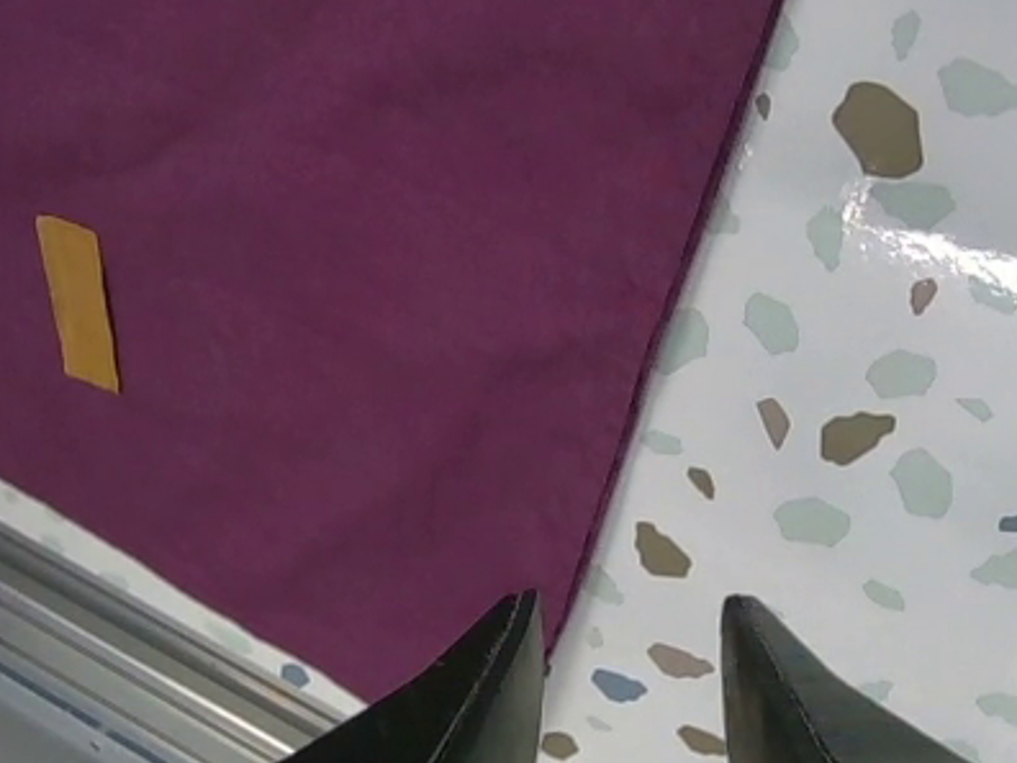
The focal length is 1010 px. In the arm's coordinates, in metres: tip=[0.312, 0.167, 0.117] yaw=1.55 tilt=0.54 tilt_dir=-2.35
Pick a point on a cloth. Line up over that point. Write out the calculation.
Cloth: pixel (389, 127)
Spot straight below the gripper: (820, 365)
Offset right in the image ≈ -0.111 m
Offset up in the image ≈ 0.048 m
Image right, in the arm's axes = (cos(yaw), sin(yaw)) = (cos(1.55), sin(1.55)) = (0.021, 1.000)
Image up, in the arm's axes = (-sin(yaw), cos(yaw)) = (-1.000, 0.021)
Move = offset right × image right + offset up × image up = -0.111 × (0.021, 1.000) + 0.048 × (-1.000, 0.021) = (-0.050, -0.110) m
New position = tip + move = (0.312, 0.167) + (-0.050, -0.110) = (0.262, 0.057) m
Length of the move = √((-0.050)² + (-0.110)²) = 0.121 m
Lined up to begin with (within 0.02 m)? 0.121 ≥ 0.02, so no
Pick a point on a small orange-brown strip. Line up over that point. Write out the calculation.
Small orange-brown strip: pixel (68, 247)
Spot straight below the gripper: (820, 365)
Offset right in the image ≈ -0.243 m
Offset up in the image ≈ 0.003 m
Image right, in the arm's axes = (cos(yaw), sin(yaw)) = (cos(1.55), sin(1.55)) = (0.021, 1.000)
Image up, in the arm's axes = (-sin(yaw), cos(yaw)) = (-1.000, 0.021)
Move = offset right × image right + offset up × image up = -0.243 × (0.021, 1.000) + 0.003 × (-1.000, 0.021) = (-0.008, -0.243) m
New position = tip + move = (0.312, 0.167) + (-0.008, -0.243) = (0.304, -0.076) m
Length of the move = √((-0.008)² + (-0.243)²) = 0.243 m
Lined up to begin with (within 0.02 m)? 0.243 ≥ 0.02, so no
